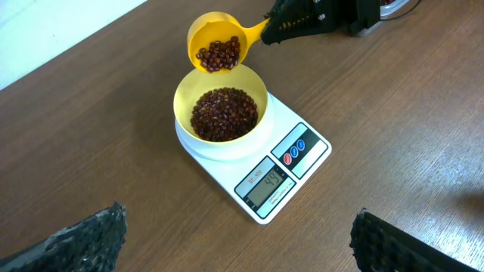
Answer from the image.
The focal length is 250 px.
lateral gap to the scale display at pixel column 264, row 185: Right by 3.0cm.
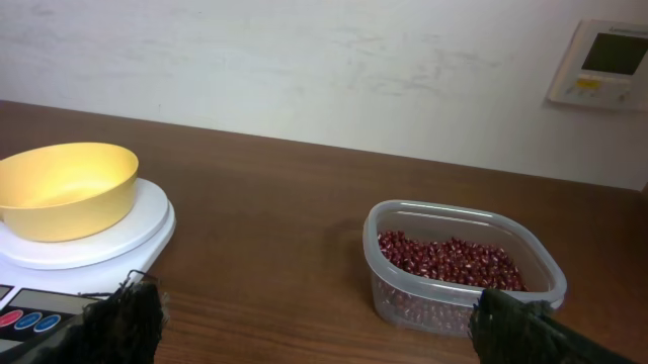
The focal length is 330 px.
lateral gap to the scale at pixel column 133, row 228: Left by 17.9cm.
